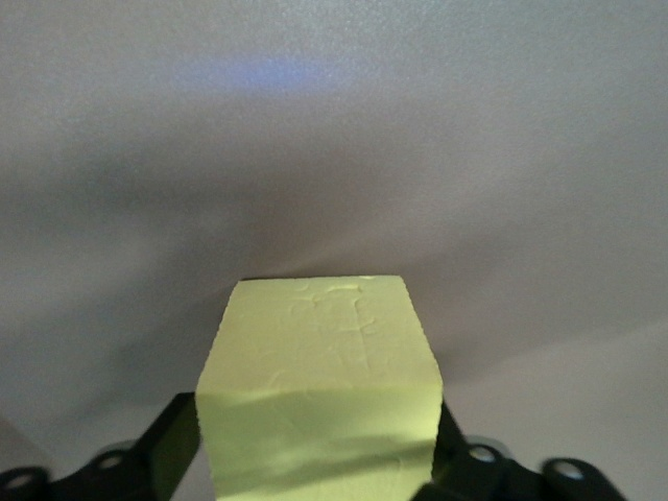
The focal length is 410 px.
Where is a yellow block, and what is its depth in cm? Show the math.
Pixel: (318, 397)
Edges: (197, 388), (442, 388)
Size in pixels = 442 − 197 = 245 px
Actual size ≈ 6.1 cm
Depth = focal length × actual size ÷ size in pixels = 410 × 6.1 ÷ 245 = 10.2 cm
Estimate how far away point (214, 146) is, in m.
0.129
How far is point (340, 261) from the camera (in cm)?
14.9
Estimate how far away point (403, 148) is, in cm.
13.2
